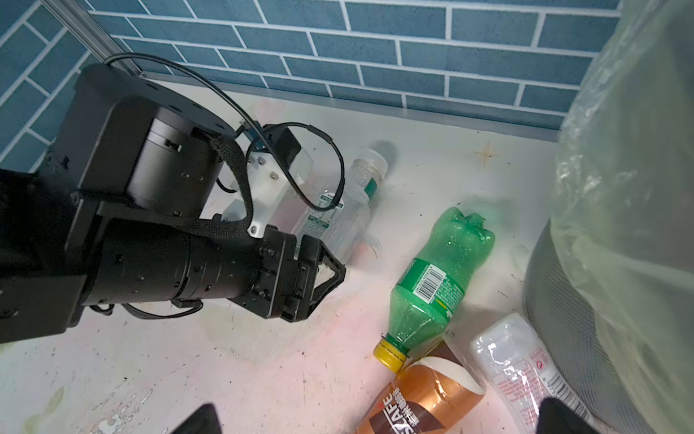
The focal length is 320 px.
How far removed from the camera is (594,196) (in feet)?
0.326

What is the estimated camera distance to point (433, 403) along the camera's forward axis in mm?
247

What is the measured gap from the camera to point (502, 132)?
415mm

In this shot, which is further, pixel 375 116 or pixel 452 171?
pixel 375 116

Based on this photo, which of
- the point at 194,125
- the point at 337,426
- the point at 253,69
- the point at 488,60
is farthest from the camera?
the point at 253,69

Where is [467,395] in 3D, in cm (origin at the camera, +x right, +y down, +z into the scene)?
(9.7, 13.5, 24.6)

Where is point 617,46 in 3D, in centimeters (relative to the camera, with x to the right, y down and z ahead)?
(8.7, -5.1, 9.9)

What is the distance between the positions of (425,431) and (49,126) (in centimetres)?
73.5

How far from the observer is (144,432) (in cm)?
35.8

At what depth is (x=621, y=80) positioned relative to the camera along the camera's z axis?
0.096 meters

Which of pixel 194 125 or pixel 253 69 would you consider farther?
pixel 253 69

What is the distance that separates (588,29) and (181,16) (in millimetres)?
538

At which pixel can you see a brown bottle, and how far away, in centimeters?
(408, 419), 24.8 centimeters

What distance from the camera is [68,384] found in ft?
1.336

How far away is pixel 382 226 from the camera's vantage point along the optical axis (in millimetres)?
394

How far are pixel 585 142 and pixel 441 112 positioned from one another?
1.289ft

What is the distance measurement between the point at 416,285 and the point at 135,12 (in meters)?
0.592

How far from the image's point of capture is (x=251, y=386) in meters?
0.350

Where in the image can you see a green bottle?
(439, 276)
